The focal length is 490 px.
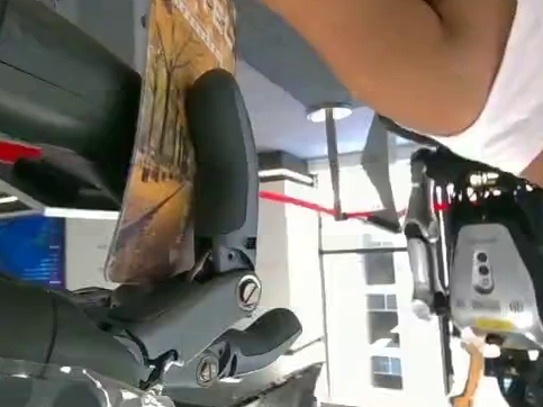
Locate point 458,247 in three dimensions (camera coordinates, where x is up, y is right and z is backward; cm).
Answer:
(-14.0, 57.8, -161.9)

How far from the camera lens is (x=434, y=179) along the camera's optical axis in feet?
5.838

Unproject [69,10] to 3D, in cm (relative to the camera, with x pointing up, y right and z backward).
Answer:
(44.6, -46.6, -106.5)

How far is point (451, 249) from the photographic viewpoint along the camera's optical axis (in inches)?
64.71

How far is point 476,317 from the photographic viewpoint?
1543 mm

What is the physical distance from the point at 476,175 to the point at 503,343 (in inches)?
20.77

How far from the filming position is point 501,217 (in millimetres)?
1599

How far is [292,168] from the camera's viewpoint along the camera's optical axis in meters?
5.431

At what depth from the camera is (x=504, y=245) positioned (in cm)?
155.3

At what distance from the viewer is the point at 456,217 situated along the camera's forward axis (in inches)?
66.25

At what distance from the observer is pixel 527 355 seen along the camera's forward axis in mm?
1575

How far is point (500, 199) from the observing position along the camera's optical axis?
5.299 feet

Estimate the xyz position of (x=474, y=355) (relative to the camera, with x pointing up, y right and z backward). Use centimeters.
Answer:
(-44.6, 58.6, -150.8)
